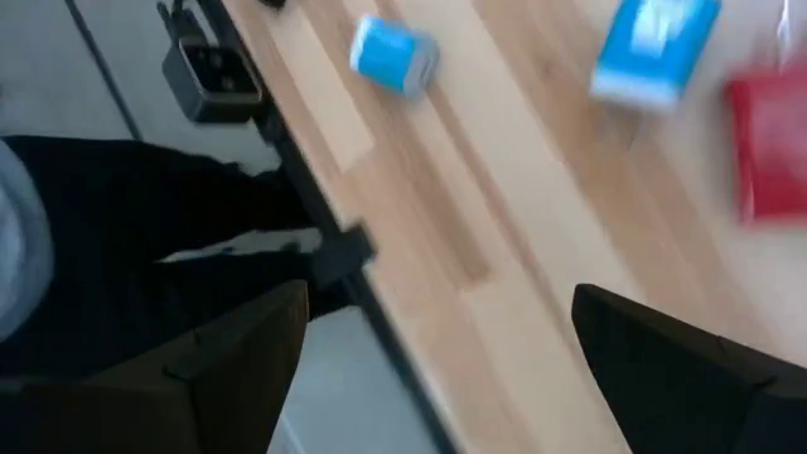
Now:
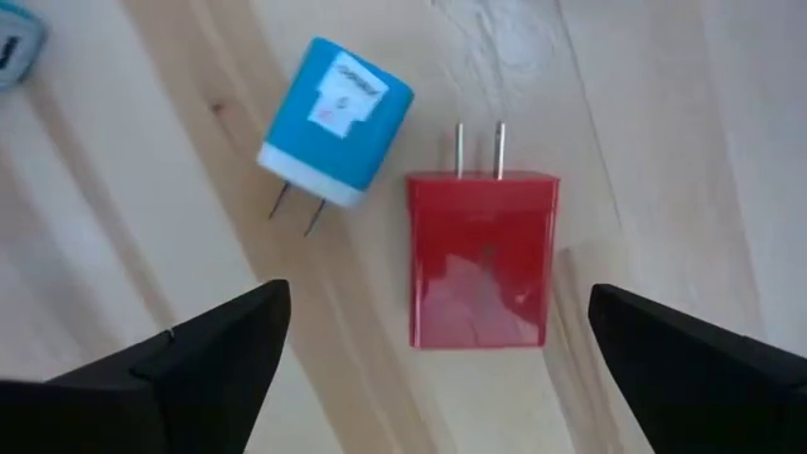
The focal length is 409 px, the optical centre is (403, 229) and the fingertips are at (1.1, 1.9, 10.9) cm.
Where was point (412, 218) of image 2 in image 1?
[737, 115]
